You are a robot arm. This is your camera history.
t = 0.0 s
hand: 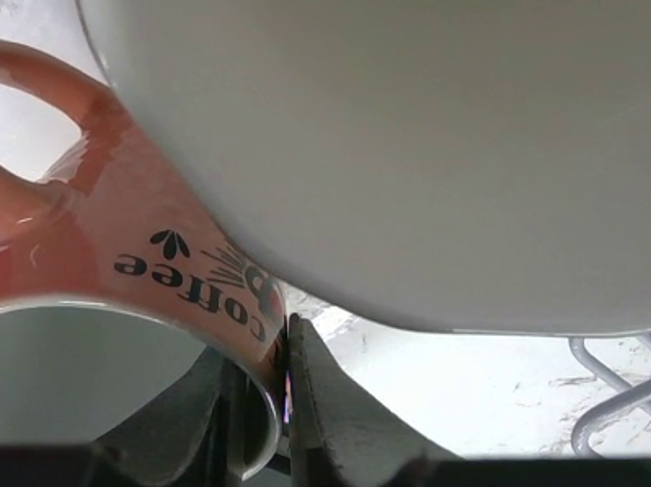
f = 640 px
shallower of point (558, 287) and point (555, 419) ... Point (558, 287).
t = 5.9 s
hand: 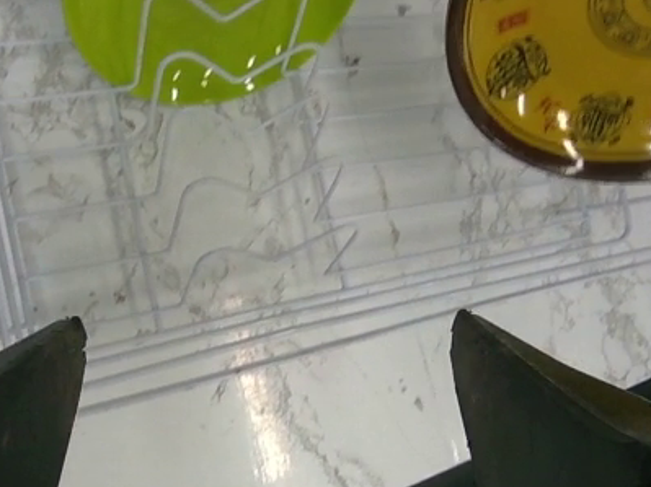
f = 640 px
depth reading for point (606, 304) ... 484 mm.
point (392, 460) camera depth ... 402 mm.
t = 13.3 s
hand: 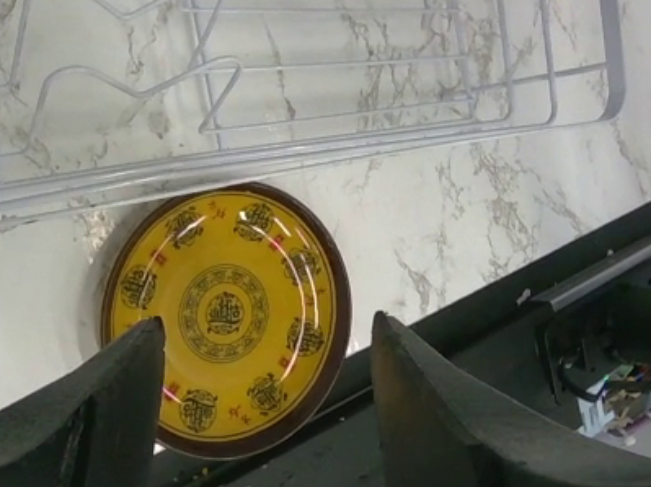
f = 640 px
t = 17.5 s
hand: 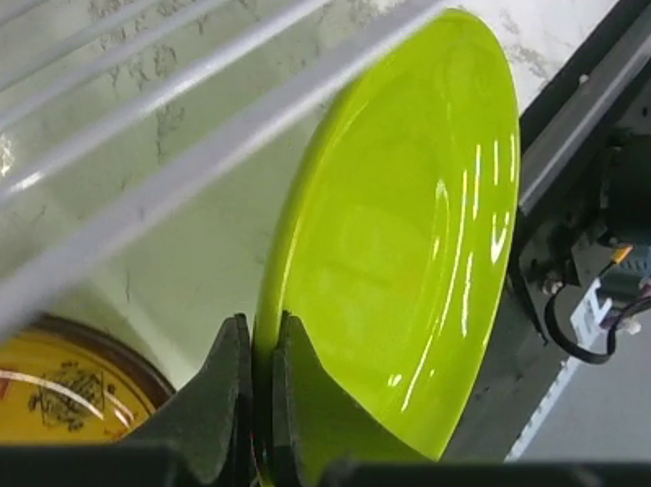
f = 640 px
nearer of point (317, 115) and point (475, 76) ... Point (475, 76).
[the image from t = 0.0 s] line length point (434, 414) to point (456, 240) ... 227 mm.
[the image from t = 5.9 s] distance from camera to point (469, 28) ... 206 mm.
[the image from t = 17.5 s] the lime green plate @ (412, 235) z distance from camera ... 208 mm.
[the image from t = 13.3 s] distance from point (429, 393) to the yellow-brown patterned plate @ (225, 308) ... 266 mm.
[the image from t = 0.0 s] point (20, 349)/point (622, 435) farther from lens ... Point (622, 435).
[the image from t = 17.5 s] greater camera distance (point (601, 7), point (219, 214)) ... Point (601, 7).
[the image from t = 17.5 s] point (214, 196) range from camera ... 214 mm.
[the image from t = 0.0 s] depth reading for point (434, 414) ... 280 mm.
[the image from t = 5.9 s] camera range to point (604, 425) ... 85 mm.
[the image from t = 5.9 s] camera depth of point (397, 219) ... 420 mm.
